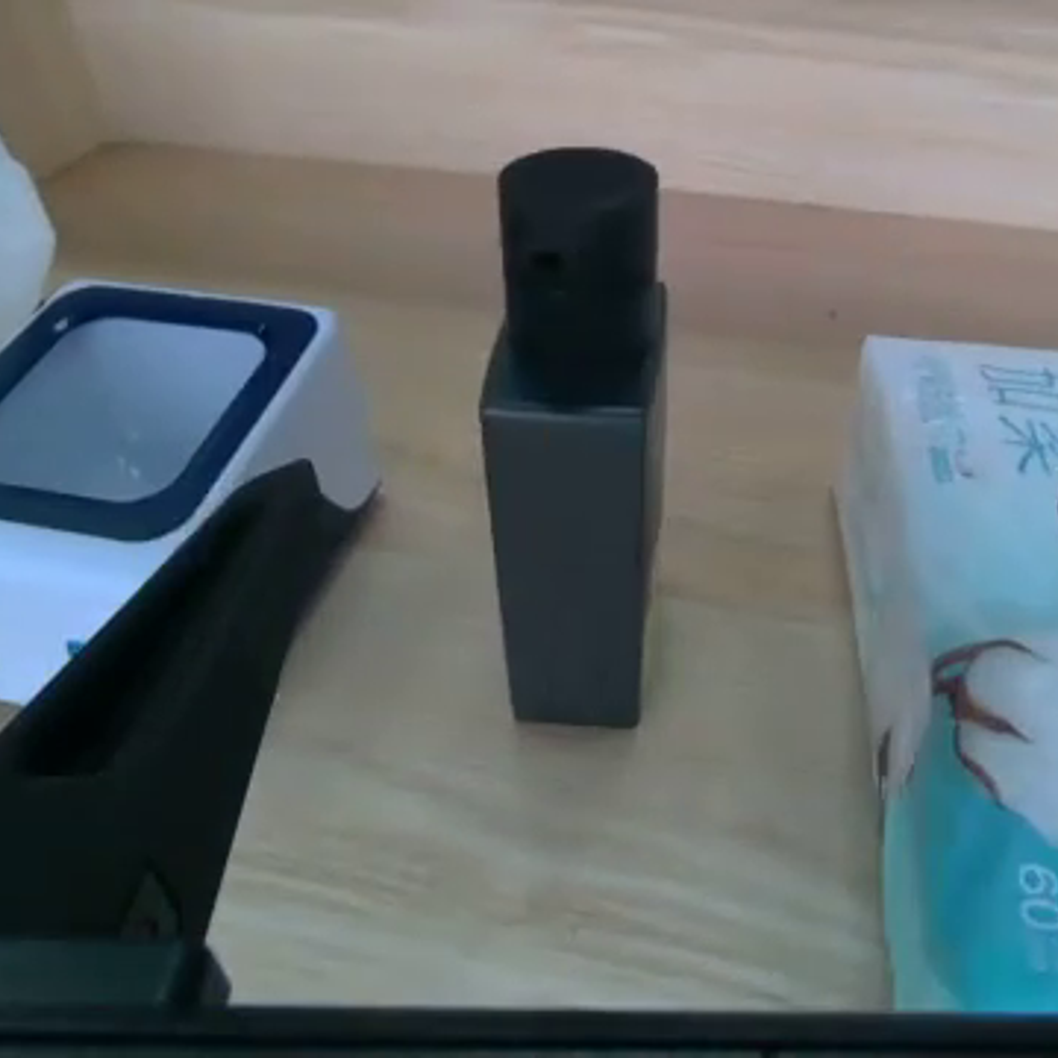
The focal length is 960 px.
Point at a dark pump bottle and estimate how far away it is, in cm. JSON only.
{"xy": [574, 504], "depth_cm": 19.1}
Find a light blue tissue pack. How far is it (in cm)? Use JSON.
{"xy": [985, 589], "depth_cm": 20.2}
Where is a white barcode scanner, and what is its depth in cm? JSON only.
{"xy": [104, 445], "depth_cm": 25.3}
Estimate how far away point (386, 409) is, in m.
0.362
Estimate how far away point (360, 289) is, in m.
0.430
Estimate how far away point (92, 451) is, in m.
0.252
